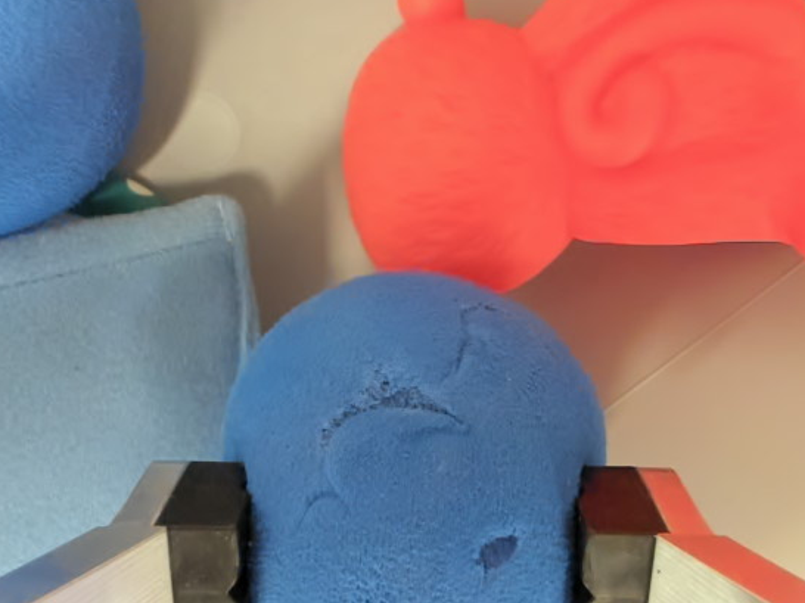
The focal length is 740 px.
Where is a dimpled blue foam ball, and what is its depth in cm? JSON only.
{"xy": [413, 465], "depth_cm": 9.2}
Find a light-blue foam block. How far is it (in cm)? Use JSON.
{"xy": [78, 375], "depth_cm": 12.0}
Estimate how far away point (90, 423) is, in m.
0.120
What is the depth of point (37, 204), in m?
0.117
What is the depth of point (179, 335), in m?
0.128
